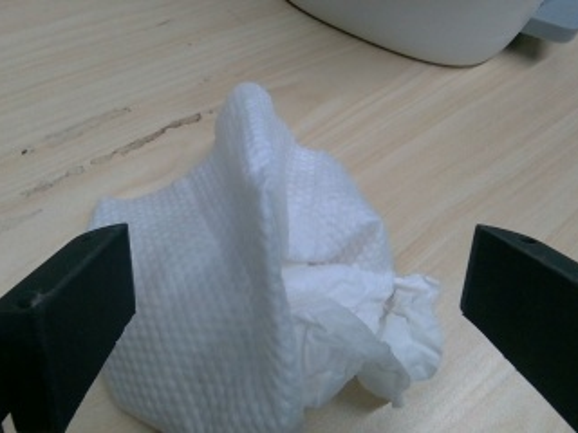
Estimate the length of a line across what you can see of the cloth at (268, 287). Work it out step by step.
True size ≈ 11.5 cm
Edges: (124, 410), (367, 205)
Apparent size = √((367 − 124)² + (410 − 205)²) = 318 px
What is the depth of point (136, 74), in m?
0.220
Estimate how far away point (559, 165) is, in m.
0.219
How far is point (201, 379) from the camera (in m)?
0.120
